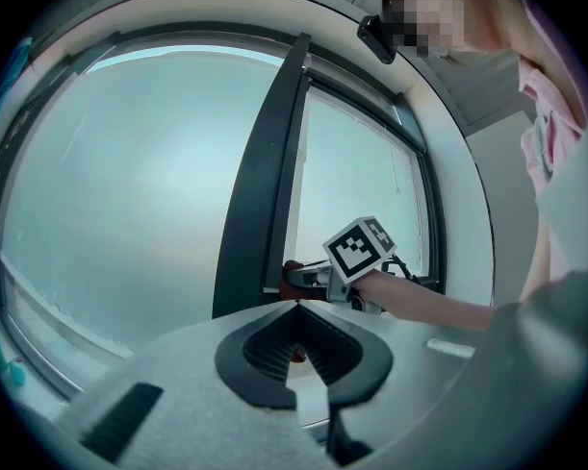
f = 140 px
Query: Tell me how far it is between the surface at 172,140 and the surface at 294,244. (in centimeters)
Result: 46.2 centimeters.
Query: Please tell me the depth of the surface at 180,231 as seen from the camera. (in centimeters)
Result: 28.7 centimeters.
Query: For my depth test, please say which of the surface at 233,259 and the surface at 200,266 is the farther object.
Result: The surface at 200,266.
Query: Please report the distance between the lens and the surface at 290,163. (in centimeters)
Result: 31.8 centimeters.
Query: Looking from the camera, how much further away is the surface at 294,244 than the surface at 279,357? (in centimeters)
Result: 31.1 centimeters.
